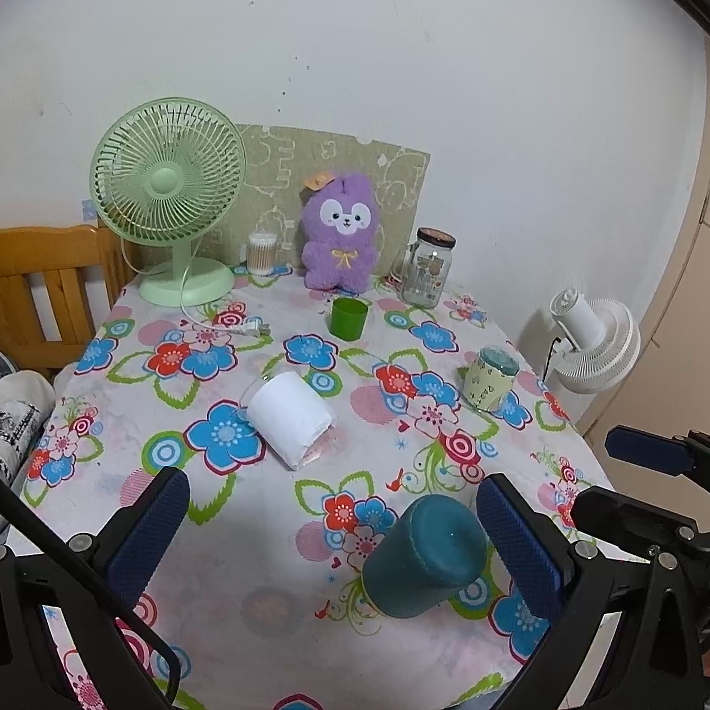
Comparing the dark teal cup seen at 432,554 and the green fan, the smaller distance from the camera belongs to the dark teal cup.
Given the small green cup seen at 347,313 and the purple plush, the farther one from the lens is the purple plush.
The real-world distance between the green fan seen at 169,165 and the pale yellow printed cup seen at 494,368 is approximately 19 inches.
